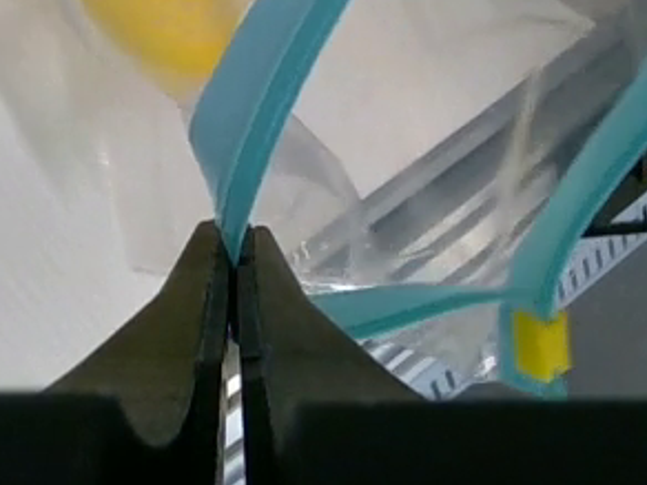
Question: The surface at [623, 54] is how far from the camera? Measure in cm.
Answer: 48 cm.

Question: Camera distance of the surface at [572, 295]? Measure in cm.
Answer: 56 cm.

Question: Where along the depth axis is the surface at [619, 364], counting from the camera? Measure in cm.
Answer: 63 cm.

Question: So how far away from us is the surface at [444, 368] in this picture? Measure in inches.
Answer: 21 in.

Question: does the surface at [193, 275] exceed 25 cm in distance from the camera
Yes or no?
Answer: No.

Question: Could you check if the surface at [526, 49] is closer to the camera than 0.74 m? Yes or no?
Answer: Yes.

